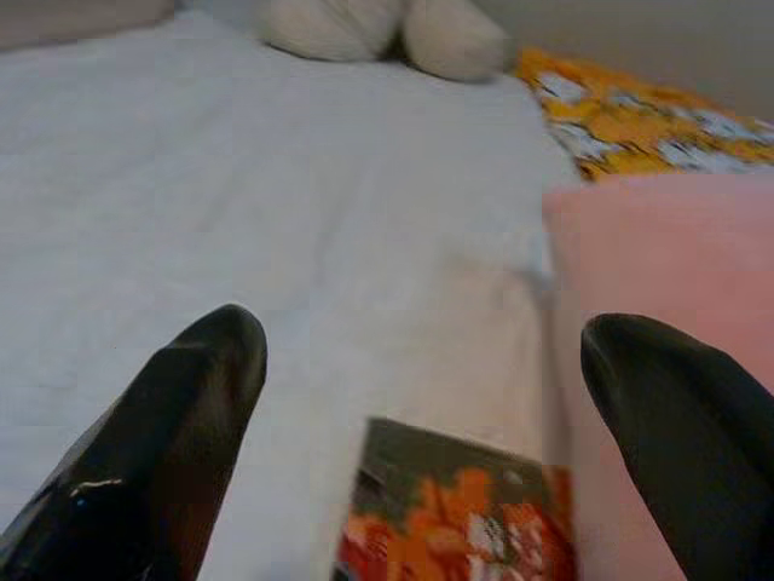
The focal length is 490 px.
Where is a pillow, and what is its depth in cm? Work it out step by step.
Position in the image: (452, 41)
Edges: (404, 40), (508, 40)
Apparent span = 508 - 404 = 104 px
True span ≈ 19.6 cm
Distance = focal length × true span / apparent span = 490 × 19.6 / 104 = 92.3 cm
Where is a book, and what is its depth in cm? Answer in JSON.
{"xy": [448, 508], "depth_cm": 23.7}
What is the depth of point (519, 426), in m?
0.291
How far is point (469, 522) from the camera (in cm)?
23.3
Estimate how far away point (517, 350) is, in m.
0.344
